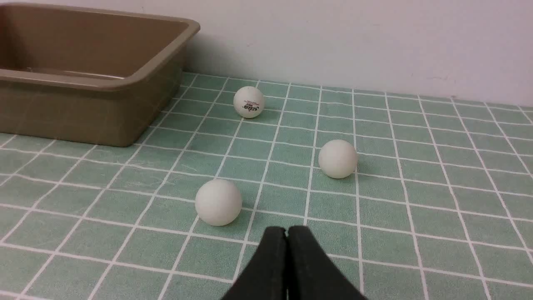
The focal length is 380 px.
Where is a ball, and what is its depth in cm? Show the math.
Pixel: (337, 155)
Endpoints: (318, 159), (357, 159)
Apparent span = 357 - 318 = 39 px
Real span ~ 3.9 cm
Depth = focal length * real span / apparent span = 380 * 3.9 / 39 = 38.0 cm
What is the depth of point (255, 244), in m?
0.322
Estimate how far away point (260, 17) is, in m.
0.541
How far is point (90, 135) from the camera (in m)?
0.416
